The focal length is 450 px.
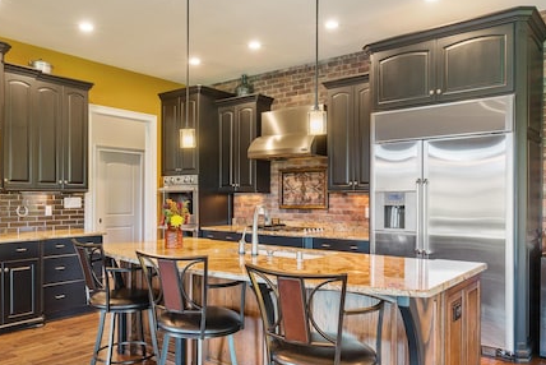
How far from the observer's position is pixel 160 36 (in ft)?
15.8

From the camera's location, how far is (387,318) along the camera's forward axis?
7.71 ft

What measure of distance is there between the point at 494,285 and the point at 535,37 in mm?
2100

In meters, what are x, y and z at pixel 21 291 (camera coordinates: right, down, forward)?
(-2.44, 1.06, 4.17)

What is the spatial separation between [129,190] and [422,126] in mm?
3985

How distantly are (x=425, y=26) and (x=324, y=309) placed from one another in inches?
132

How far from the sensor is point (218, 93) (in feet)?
20.5

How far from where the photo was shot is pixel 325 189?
5608mm

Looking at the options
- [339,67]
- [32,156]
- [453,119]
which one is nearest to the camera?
[453,119]

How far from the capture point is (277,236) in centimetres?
510

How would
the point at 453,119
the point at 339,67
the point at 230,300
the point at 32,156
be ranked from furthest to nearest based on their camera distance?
1. the point at 339,67
2. the point at 32,156
3. the point at 453,119
4. the point at 230,300

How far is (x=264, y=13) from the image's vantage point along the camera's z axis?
14.0ft

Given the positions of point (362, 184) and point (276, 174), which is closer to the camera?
point (362, 184)

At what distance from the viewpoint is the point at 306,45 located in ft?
17.0

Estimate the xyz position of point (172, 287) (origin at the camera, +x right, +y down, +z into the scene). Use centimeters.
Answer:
(-56, 58, 244)

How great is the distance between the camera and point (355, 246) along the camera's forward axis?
463cm

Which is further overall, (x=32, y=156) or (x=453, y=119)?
(x=32, y=156)

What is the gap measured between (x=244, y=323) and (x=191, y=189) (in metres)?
3.38

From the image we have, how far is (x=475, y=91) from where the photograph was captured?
153 inches

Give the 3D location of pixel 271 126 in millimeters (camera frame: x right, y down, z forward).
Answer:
(-34, -698, 5690)

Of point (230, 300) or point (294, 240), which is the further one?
point (294, 240)

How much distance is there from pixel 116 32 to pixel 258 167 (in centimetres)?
237

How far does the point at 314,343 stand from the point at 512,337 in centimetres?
244
